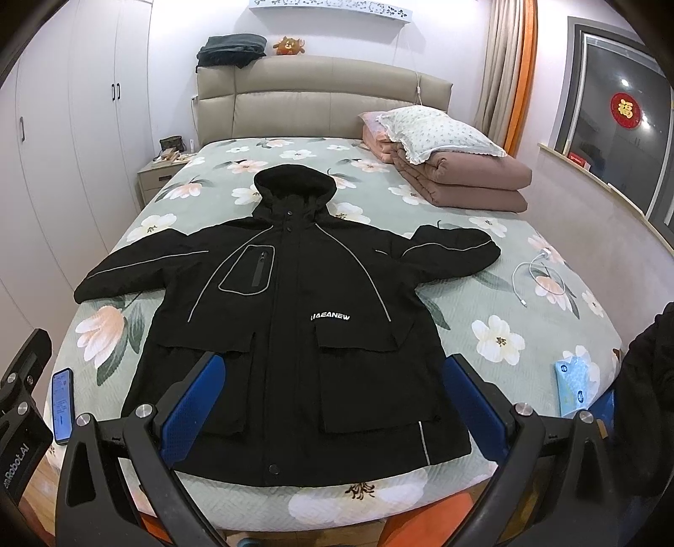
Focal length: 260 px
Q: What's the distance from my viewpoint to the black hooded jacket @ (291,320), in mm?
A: 454 mm.
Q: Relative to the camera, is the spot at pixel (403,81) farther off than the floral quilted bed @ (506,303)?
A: Yes.
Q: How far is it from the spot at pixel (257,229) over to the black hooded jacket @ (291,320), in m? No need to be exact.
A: 0.33 m.
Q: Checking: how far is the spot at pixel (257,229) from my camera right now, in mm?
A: 669 mm.
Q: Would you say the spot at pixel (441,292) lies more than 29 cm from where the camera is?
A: Yes.
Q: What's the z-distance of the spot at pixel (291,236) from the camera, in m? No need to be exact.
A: 0.65 m.
